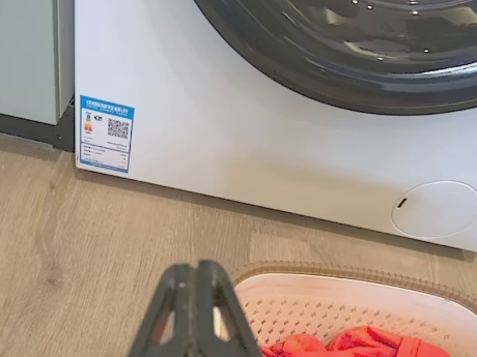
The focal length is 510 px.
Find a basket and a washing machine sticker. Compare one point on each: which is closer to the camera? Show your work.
Basket: pixel (300, 298), depth ~ 52.0 cm
Washing machine sticker: pixel (102, 117), depth ~ 63.8 cm
Compare the depths: 52.0 < 63.8
Closer: basket
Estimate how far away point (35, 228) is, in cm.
66.1
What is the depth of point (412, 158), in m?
0.627
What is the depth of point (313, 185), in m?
0.678
